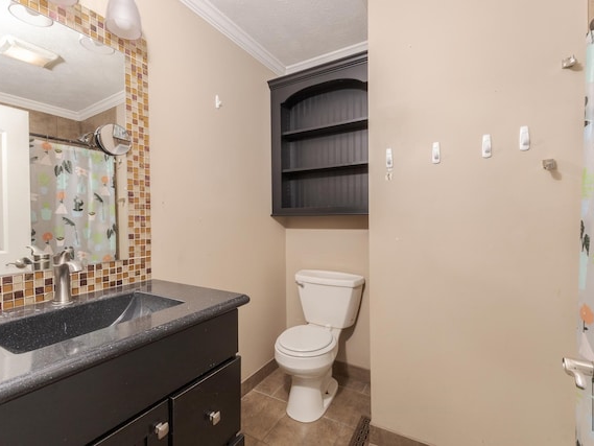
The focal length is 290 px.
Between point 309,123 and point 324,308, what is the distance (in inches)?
56.7

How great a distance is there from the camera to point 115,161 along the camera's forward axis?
1.26 metres

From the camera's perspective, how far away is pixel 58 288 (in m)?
1.02

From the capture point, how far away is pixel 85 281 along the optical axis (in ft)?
3.78

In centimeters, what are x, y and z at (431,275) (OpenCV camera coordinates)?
(65, 25, 144)

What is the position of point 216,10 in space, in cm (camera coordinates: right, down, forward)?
(-47, -124, 169)

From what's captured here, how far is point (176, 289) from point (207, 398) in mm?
453

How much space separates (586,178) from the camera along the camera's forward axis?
3.02 ft

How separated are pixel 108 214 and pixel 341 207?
1360mm

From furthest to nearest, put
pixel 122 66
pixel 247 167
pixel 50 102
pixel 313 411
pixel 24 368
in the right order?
1. pixel 247 167
2. pixel 313 411
3. pixel 122 66
4. pixel 50 102
5. pixel 24 368

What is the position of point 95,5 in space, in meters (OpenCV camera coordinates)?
(-0.84, -0.91, 1.19)

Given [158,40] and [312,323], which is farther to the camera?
[312,323]

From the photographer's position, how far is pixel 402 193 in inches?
59.2

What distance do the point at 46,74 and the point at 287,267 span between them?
6.20 ft

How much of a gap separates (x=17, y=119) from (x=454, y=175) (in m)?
1.76

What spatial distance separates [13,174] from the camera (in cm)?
96

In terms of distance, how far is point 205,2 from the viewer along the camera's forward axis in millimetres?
1619

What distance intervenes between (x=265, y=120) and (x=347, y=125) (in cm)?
63

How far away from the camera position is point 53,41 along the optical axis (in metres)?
1.07

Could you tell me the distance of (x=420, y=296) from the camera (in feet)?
4.83

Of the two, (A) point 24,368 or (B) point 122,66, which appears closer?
(A) point 24,368

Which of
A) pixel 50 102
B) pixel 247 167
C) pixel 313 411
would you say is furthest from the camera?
pixel 247 167

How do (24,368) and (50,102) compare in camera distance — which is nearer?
(24,368)
